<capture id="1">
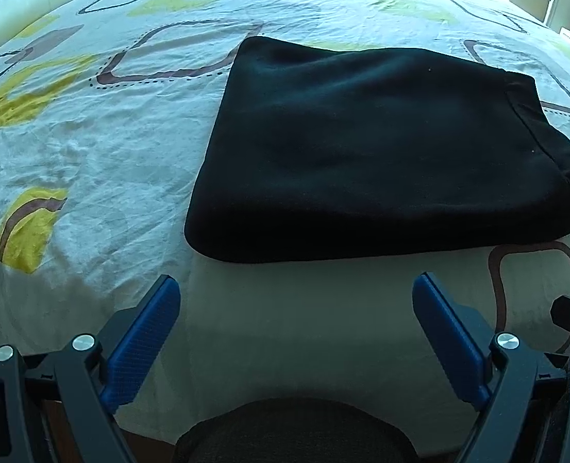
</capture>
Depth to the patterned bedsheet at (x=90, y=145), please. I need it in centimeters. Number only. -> 26.0
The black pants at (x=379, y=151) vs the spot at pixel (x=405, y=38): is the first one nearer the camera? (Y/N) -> Y
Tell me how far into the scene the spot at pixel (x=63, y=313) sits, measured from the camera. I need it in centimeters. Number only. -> 17.5
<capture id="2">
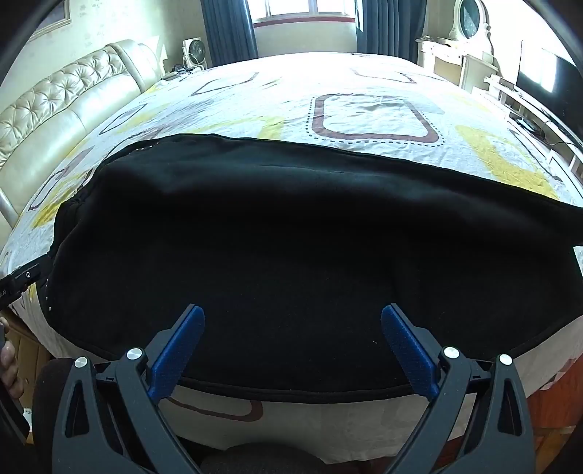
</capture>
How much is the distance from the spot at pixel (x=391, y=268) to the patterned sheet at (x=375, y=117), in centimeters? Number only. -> 30.1
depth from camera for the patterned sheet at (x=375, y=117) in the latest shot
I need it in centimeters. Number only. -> 32.4
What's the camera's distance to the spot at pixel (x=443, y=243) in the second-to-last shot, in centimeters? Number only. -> 17.4
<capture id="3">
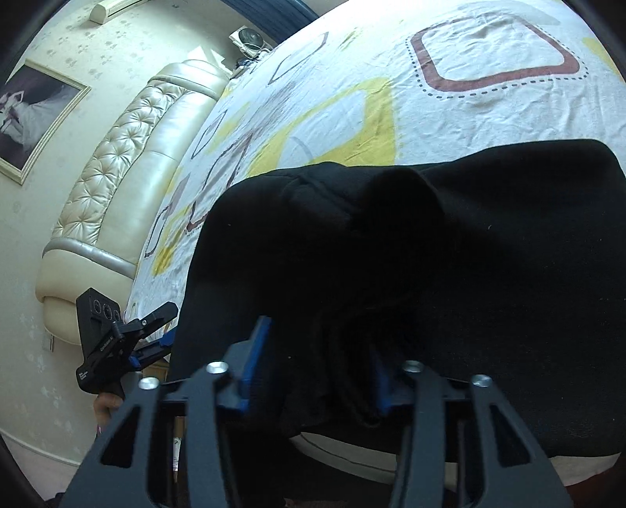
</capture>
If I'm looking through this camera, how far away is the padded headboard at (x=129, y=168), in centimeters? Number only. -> 92.1
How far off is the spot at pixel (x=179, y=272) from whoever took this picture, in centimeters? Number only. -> 45.2
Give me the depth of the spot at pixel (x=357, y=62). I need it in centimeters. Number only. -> 29.5
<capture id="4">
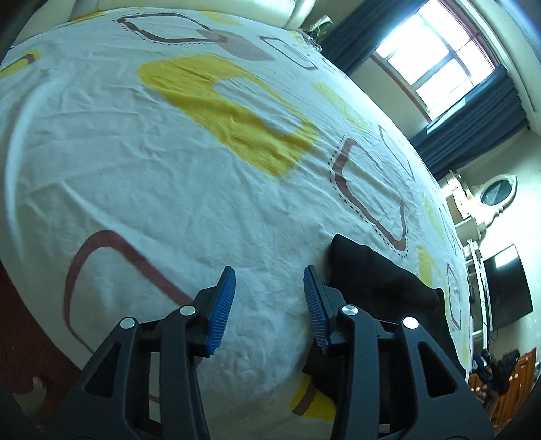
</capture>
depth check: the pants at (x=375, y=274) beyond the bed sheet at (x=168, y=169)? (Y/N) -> Y
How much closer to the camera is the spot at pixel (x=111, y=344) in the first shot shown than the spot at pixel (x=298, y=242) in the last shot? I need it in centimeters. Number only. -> 11.6
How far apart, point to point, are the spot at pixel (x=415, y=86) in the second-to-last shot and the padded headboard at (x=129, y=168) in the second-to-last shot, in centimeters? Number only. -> 134.9
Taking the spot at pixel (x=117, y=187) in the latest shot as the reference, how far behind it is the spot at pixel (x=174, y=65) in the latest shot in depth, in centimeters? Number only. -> 9.8
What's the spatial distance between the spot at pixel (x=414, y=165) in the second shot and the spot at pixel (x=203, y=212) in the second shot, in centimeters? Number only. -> 22.2
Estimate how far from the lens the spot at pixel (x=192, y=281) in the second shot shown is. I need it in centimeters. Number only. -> 16.6
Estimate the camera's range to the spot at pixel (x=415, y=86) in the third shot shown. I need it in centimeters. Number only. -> 19.2
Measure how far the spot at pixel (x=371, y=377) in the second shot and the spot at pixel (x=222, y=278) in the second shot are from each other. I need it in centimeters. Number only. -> 12.8
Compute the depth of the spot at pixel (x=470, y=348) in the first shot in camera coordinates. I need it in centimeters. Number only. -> 7.0
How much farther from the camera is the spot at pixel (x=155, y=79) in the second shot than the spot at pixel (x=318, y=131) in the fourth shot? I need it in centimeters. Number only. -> 82.6
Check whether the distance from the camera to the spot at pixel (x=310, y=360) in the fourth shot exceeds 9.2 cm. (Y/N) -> Y
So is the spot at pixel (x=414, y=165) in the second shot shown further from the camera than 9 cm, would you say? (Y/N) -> Y
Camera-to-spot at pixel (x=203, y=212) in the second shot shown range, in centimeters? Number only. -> 19.7
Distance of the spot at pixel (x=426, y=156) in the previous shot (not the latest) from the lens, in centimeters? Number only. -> 16.2
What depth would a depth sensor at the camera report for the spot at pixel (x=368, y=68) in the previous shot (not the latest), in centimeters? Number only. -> 26.3
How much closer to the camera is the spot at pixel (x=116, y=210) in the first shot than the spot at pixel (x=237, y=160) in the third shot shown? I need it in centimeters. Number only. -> 23.1
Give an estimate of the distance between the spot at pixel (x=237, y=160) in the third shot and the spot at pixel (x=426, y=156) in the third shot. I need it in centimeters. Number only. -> 39.6
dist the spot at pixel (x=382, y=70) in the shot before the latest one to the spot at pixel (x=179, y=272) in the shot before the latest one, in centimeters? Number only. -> 51.9
